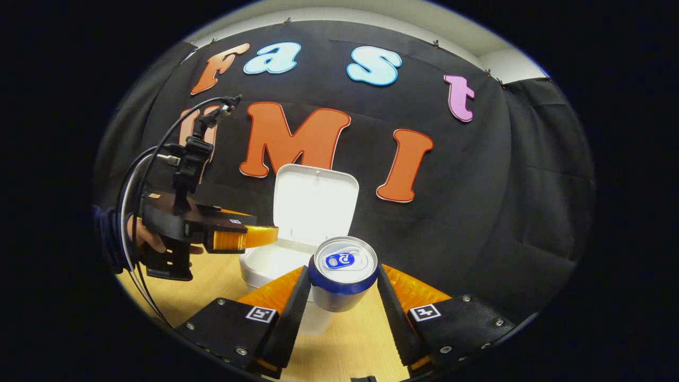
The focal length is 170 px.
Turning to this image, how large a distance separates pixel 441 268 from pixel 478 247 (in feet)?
0.669

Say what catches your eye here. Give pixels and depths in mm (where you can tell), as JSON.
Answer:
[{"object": "blue pop can", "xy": [344, 273], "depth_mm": 119}, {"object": "bin", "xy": [265, 268]}, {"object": "light wooden table", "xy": [350, 339]}]

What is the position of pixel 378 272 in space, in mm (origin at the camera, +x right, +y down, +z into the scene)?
(33, 75, 132)

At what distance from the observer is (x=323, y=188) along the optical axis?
1.190ft

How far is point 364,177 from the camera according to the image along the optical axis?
564 mm

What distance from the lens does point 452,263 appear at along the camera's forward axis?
582 mm

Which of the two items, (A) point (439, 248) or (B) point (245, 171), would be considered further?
(A) point (439, 248)

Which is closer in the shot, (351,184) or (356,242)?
(356,242)

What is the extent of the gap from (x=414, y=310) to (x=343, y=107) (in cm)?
55.8

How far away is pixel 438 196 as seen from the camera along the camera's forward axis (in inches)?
23.76

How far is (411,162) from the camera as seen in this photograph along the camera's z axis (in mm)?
546

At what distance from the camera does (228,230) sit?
141mm

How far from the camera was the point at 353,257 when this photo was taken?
130 mm

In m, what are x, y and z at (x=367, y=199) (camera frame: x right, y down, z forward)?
(0.094, 0.013, 0.597)

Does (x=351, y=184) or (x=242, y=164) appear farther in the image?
(x=242, y=164)

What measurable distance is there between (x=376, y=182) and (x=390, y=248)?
1.134 ft

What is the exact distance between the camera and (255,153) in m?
0.499

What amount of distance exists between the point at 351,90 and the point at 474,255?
869 millimetres
